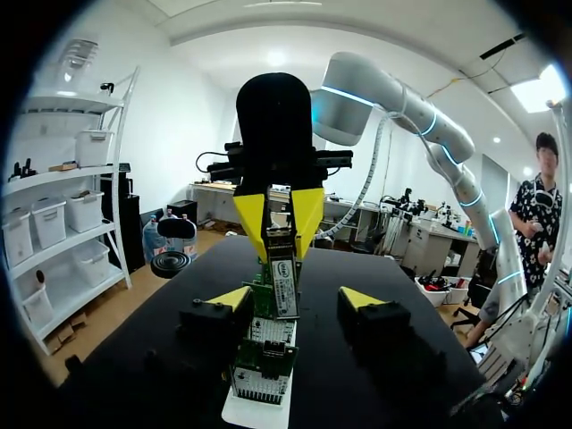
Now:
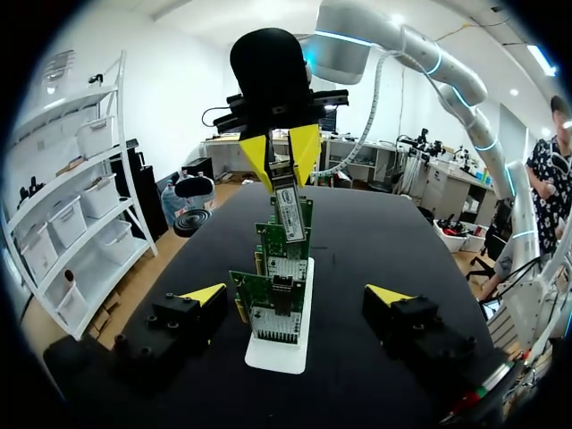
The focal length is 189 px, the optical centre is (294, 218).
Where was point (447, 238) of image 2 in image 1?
[429, 293]
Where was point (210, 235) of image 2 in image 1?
[189, 283]
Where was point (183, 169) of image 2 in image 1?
[168, 207]
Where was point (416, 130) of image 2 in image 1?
[400, 190]
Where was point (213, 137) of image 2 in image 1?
[202, 181]
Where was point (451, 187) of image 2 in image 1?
[433, 243]
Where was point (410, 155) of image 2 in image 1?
[393, 215]
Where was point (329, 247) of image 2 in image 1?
[311, 308]
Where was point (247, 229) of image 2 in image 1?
[231, 282]
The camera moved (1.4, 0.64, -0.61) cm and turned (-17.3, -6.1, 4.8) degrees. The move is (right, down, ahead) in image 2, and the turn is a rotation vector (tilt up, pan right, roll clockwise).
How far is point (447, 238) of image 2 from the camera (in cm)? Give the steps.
Same point in image 1: (429, 293)
Lens distortion: too large to triangulate
Estimated depth ~ 135.1 cm
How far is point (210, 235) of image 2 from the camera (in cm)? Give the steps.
Same point in image 1: (189, 283)
Lens distortion: too large to triangulate
Estimated depth ~ 43.8 cm
